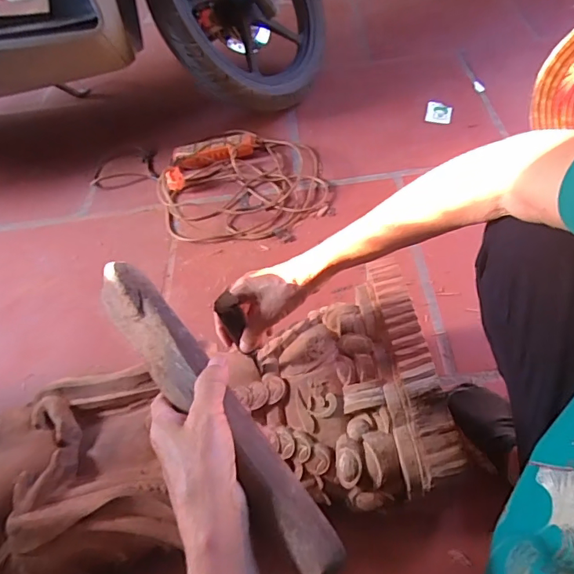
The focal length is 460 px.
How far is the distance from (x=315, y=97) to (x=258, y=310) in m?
0.908

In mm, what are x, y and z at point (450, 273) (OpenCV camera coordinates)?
(309, -26, 842)

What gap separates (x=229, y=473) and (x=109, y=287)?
23.2 cm

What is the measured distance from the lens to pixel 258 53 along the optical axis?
4.021 ft

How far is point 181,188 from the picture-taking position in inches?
42.98

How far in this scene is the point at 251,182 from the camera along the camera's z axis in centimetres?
107.6

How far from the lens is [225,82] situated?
3.467ft

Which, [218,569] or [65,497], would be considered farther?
[65,497]

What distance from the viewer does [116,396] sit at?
663 mm

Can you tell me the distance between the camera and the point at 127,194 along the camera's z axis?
113.1cm

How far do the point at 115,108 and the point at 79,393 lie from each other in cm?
88.4

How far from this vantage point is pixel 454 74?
1279mm

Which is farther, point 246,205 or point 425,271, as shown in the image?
point 246,205

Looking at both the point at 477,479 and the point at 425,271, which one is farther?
the point at 425,271

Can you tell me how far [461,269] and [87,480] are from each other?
2.199 ft

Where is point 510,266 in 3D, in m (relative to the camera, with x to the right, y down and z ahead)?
(0.197, -0.018, 0.388)

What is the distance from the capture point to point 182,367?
39.3 cm

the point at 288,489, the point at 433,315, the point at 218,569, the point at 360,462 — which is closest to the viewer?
the point at 218,569

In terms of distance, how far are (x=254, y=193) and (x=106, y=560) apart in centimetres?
72.9

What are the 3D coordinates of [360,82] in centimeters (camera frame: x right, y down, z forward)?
(21.5, -59.5, 129.2)

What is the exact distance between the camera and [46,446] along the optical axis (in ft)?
2.021

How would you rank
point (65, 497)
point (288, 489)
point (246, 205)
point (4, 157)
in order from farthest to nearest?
point (4, 157)
point (246, 205)
point (65, 497)
point (288, 489)

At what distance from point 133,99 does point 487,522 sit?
4.043 ft
